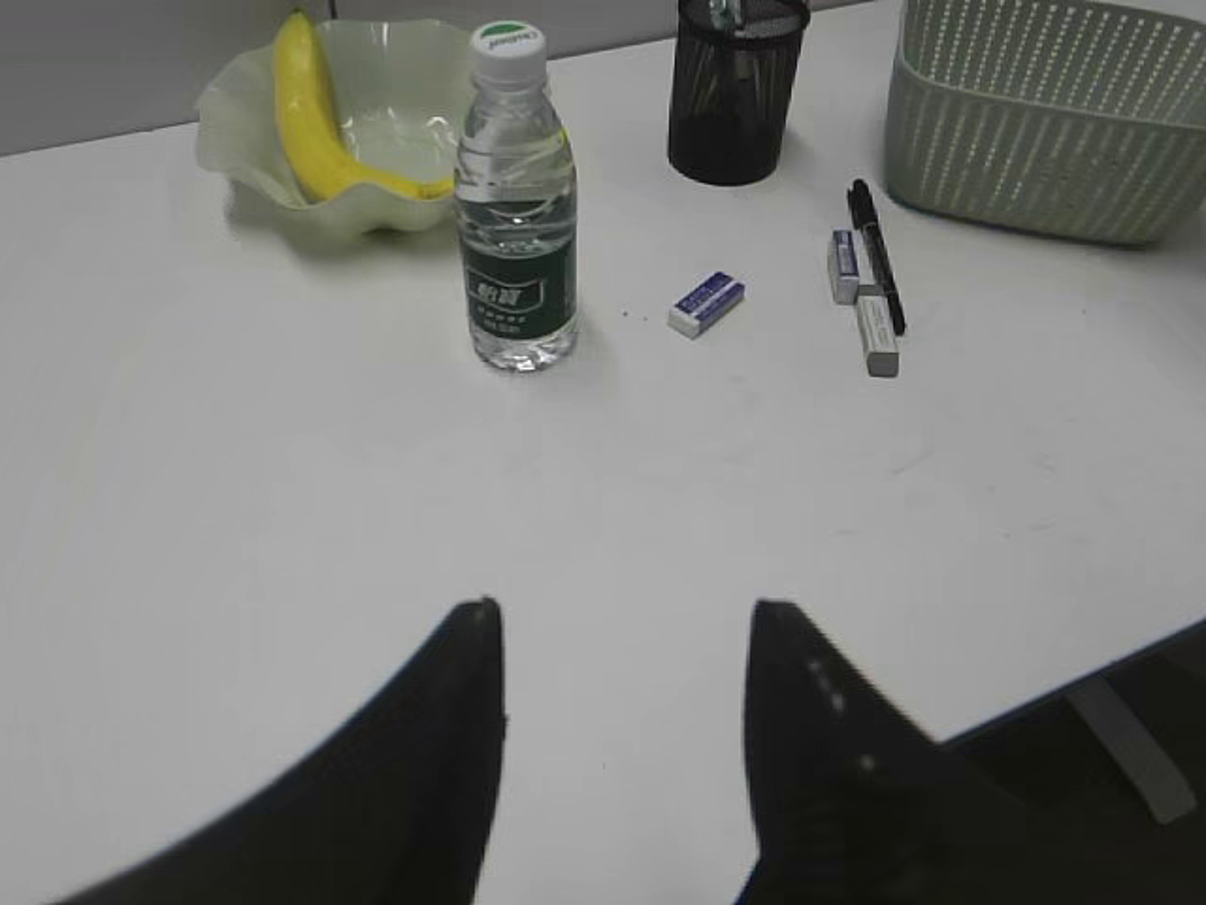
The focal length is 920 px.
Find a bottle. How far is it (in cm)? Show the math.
Position in the image: (517, 208)
Edge pixels: (455, 197), (577, 197)
Size in pixels = 577 − 455 = 122 px
Physical size ≈ 5.6 cm
Depth = focal length × physical size / size in pixels = 920 × 5.6 / 122 = 42.2 cm
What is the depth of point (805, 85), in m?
0.71
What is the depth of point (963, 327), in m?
0.53
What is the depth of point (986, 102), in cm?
52.5
